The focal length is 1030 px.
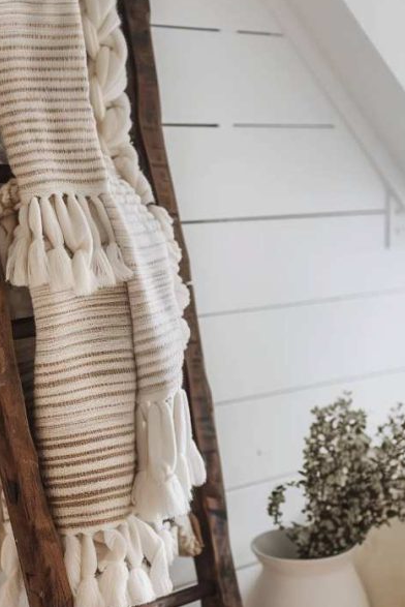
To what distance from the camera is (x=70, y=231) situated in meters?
1.40

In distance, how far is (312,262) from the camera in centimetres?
203

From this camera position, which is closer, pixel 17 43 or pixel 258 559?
pixel 17 43

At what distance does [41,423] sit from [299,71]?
92 cm

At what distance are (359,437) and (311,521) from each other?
0.17m

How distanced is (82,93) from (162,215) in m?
0.23

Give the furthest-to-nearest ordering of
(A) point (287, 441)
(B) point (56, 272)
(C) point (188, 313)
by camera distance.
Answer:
(A) point (287, 441)
(C) point (188, 313)
(B) point (56, 272)

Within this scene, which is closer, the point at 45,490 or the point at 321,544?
the point at 45,490

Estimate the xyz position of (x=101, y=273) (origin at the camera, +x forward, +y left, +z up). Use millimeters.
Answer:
(1413, 138, 41)

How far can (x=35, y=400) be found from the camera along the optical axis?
143 centimetres

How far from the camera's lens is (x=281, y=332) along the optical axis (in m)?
1.98

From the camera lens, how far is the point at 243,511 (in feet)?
6.34

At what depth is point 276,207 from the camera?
6.44 ft

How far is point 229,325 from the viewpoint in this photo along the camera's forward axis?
74.5 inches

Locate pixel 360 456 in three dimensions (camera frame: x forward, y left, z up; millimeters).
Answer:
(1719, -262, -254)

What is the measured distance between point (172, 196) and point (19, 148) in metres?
0.33

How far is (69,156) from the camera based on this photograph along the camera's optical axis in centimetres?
144

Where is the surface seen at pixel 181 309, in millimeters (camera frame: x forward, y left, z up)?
(1571, 32, -10)

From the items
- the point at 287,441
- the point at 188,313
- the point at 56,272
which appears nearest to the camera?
the point at 56,272

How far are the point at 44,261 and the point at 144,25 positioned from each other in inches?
19.5

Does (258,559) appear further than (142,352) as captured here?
Yes

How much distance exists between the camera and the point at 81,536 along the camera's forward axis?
1.42m

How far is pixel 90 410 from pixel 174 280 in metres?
0.26
